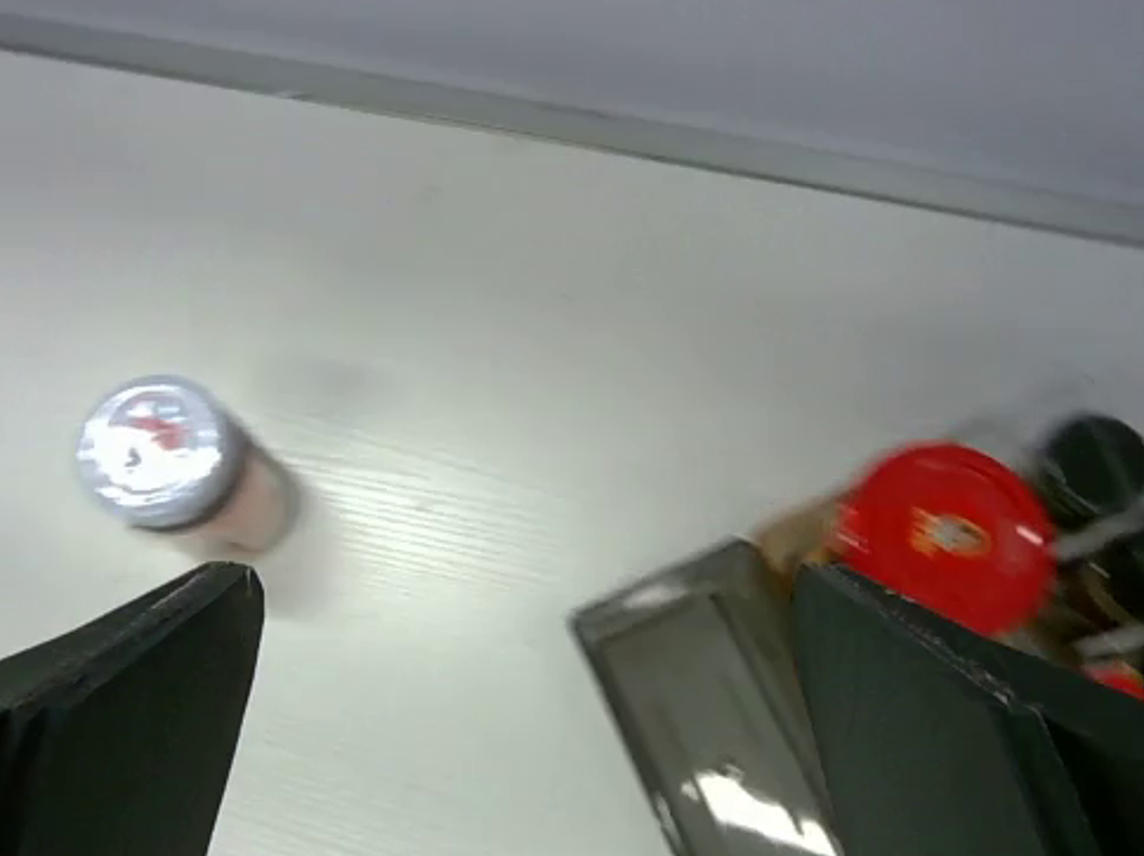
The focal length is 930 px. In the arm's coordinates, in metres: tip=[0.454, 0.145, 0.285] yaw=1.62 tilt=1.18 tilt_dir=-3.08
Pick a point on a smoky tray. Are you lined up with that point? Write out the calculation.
Smoky tray: at (730, 753)
Where the gripper would land, going straight down: (563, 700)
Error right in the picture: about 0.072 m
Error up in the picture: about -0.024 m
Picture right, in the arm's axes = (cos(yaw), sin(yaw)) = (cos(1.62), sin(1.62)) = (-0.049, 0.999)
Picture up, in the arm's axes = (-sin(yaw), cos(yaw)) = (-0.999, -0.049)
Move = error right * picture right + error up * picture up = 0.072 * (-0.049, 0.999) + (-0.024) * (-0.999, -0.049) = (0.020, 0.073) m
Goal = tip + move = (0.454, 0.145) + (0.020, 0.073) = (0.474, 0.218) m
Length of the move = sqrt(0.020^2 + 0.073^2) = 0.076 m
Lined up (within 0.02 m)? 0.076 >= 0.02, so no
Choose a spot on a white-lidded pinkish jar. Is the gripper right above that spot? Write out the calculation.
White-lidded pinkish jar: at (163, 458)
Where the gripper would land, going straight down: (563, 700)
Error right in the picture: about -0.153 m
Error up in the picture: about 0.087 m
Picture right, in the arm's axes = (cos(yaw), sin(yaw)) = (cos(1.62), sin(1.62)) = (-0.049, 0.999)
Picture up, in the arm's axes = (-sin(yaw), cos(yaw)) = (-0.999, -0.049)
Move = error right * picture right + error up * picture up = -0.153 * (-0.049, 0.999) + 0.087 * (-0.999, -0.049) = (-0.079, -0.157) m
Goal = tip + move = (0.454, 0.145) + (-0.079, -0.157) = (0.375, -0.012) m
Length of the move = sqrt((-0.079)^2 + (-0.157)^2) = 0.176 m
Lined up (within 0.02 m)? 0.176 >= 0.02, so no
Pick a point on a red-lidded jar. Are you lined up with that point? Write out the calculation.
Red-lidded jar: at (947, 531)
Where the gripper would land, going straight down: (563, 700)
Error right in the picture: about 0.125 m
Error up in the picture: about 0.041 m
Picture right, in the arm's axes = (cos(yaw), sin(yaw)) = (cos(1.62), sin(1.62)) = (-0.049, 0.999)
Picture up, in the arm's axes = (-sin(yaw), cos(yaw)) = (-0.999, -0.049)
Move = error right * picture right + error up * picture up = 0.125 * (-0.049, 0.999) + 0.041 * (-0.999, -0.049) = (-0.047, 0.123) m
Goal = tip + move = (0.454, 0.145) + (-0.047, 0.123) = (0.407, 0.268) m
Length of the move = sqrt((-0.047)^2 + 0.123^2) = 0.132 m
Lined up (within 0.02 m)? 0.132 >= 0.02, so no
